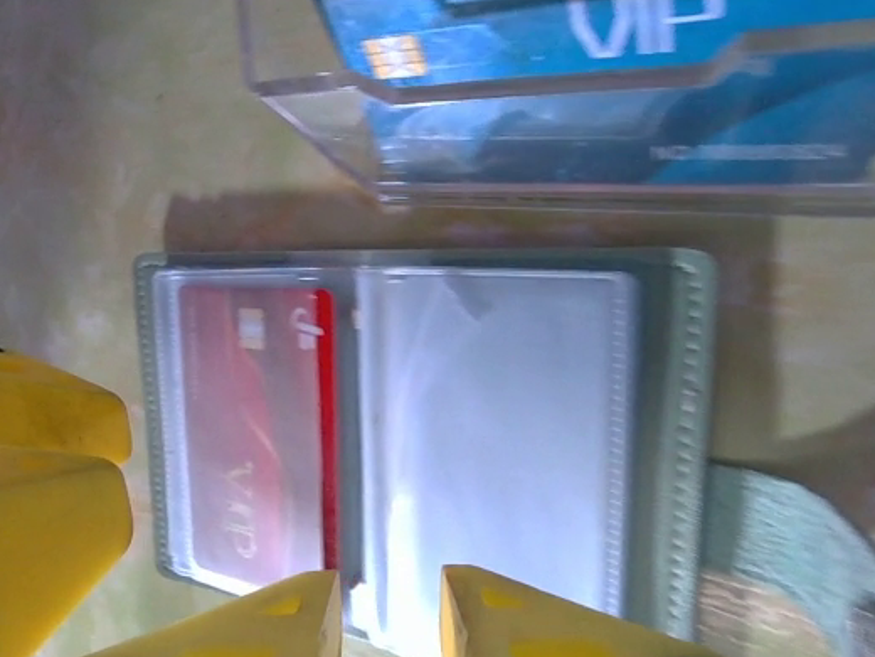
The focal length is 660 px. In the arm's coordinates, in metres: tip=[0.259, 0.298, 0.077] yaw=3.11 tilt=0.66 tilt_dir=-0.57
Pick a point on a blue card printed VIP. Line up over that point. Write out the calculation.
Blue card printed VIP: at (790, 110)
Going straight down, the gripper lands at: (534, 487)
Offset right in the picture: about 0.044 m
Offset up in the picture: about 0.068 m
Picture right, in the arm's axes = (cos(yaw), sin(yaw)) = (cos(3.11), sin(3.11)) = (-1.000, 0.032)
Picture up, in the arm's axes = (-sin(yaw), cos(yaw)) = (-0.032, -1.000)
Move = offset right * picture right + offset up * picture up = 0.044 * (-1.000, 0.032) + 0.068 * (-0.032, -1.000) = (-0.046, -0.067) m
Target = tip + move = (0.259, 0.298) + (-0.046, -0.067) = (0.213, 0.231) m
Length of the move = sqrt((-0.046)^2 + (-0.067)^2) = 0.081 m
Already lined up (within 0.02 m)? 0.081 >= 0.02, so no
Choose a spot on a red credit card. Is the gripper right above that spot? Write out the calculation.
Red credit card: at (259, 368)
Going straight down, the gripper lands at: (534, 487)
Offset right in the picture: about -0.074 m
Offset up in the picture: about 0.022 m
Picture right, in the arm's axes = (cos(yaw), sin(yaw)) = (cos(3.11), sin(3.11)) = (-1.000, 0.032)
Picture up, in the arm's axes = (-sin(yaw), cos(yaw)) = (-0.032, -1.000)
Move = offset right * picture right + offset up * picture up = -0.074 * (-1.000, 0.032) + 0.022 * (-0.032, -1.000) = (0.073, -0.024) m
Target = tip + move = (0.259, 0.298) + (0.073, -0.024) = (0.332, 0.274) m
Length of the move = sqrt(0.073^2 + (-0.024)^2) = 0.077 m
Lined up (within 0.02 m)? 0.077 >= 0.02, so no
